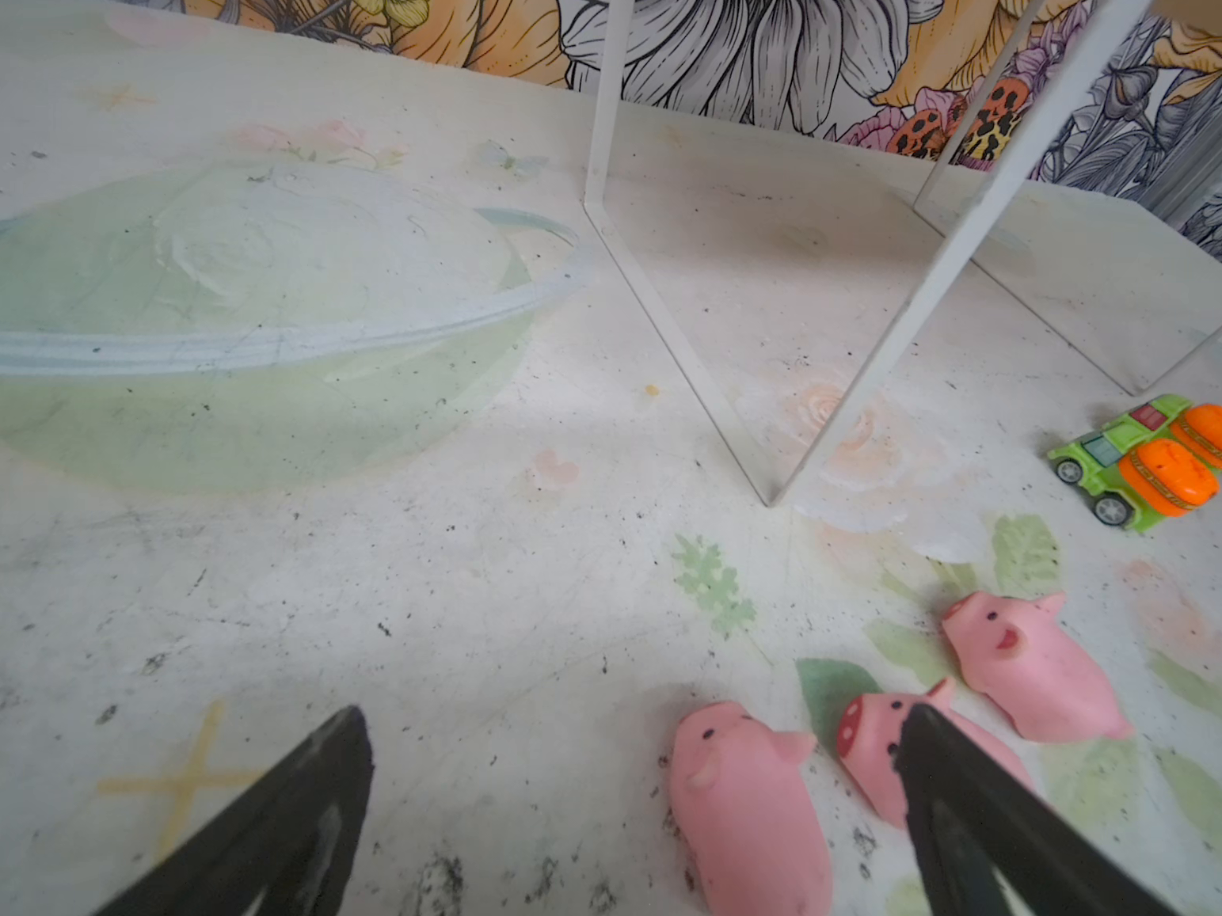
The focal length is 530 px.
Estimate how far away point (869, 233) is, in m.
0.38
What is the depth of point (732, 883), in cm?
11.3
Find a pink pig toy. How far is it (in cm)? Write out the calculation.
Pixel: (744, 811)
Endpoints: (678, 827), (814, 809)
Apparent size = sqrt((814 - 678)^2 + (827 - 809)^2) = 137 px
Physical size: about 3.1 cm
Depth = focal length * physical size / apparent size = 530 * 3.1 / 137 = 12.0 cm
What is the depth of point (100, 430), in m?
0.16
